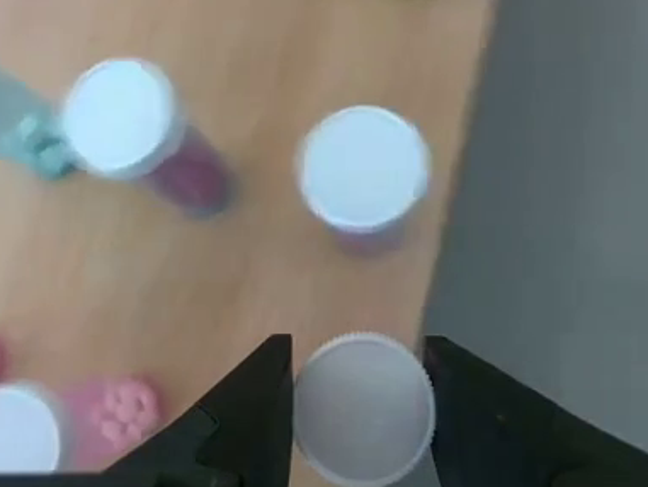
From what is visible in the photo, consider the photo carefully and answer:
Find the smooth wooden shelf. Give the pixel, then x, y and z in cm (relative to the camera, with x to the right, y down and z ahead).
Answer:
[254, 293], at (-2.2, 1.6, 17.5)

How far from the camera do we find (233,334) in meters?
0.174

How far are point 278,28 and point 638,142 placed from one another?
5.64 inches

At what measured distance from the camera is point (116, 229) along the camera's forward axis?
18.4 centimetres

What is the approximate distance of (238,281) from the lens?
176 mm

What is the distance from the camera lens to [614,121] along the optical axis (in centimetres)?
21.7

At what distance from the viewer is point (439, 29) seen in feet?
0.604

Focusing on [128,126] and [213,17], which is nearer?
[128,126]

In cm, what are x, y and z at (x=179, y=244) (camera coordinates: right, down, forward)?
(-4.8, 0.0, 18.0)

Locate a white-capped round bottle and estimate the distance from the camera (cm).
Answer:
(359,411), 9.5 cm

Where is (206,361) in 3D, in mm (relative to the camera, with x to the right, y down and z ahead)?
(-37, 38, 173)

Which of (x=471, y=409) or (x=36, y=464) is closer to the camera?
(x=471, y=409)

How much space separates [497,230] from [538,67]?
0.069m

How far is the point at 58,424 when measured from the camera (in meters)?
0.111

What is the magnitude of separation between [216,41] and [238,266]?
79mm

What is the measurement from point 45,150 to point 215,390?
12.9 centimetres

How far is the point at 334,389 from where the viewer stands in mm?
96

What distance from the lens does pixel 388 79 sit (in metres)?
0.183

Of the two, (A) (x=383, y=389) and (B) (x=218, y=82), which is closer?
(A) (x=383, y=389)
